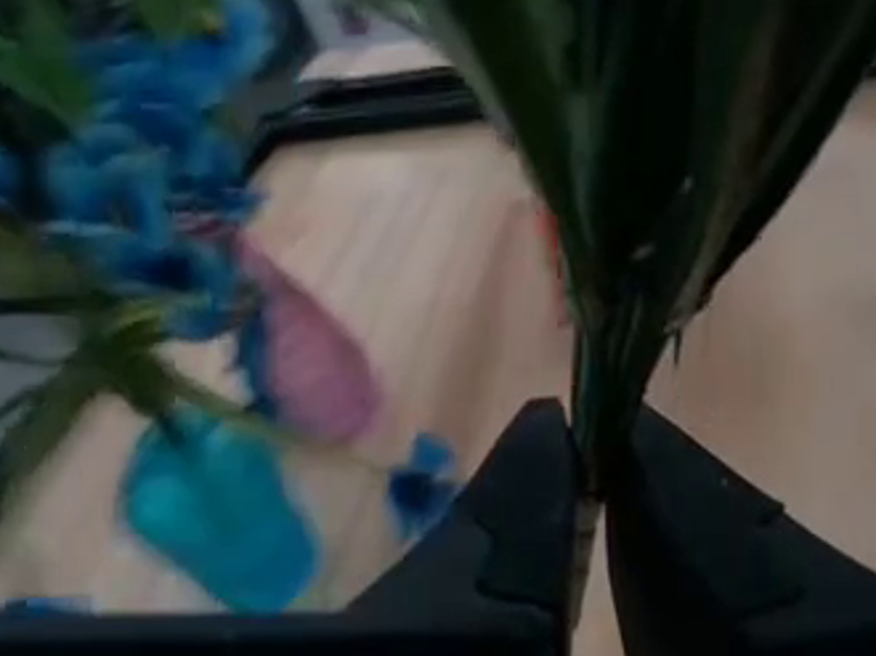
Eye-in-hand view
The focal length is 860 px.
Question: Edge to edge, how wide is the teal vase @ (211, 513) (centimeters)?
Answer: Looks like 6.3 cm.

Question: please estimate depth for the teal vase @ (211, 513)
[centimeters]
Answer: Looks like 36.3 cm.

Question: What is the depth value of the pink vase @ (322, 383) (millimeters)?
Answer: Looks like 458 mm.

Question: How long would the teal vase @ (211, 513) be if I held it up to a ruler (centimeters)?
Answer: I'd put the teal vase @ (211, 513) at 10.4 cm.

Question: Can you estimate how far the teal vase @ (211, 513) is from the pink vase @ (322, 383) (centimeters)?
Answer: 10.9 cm or so.

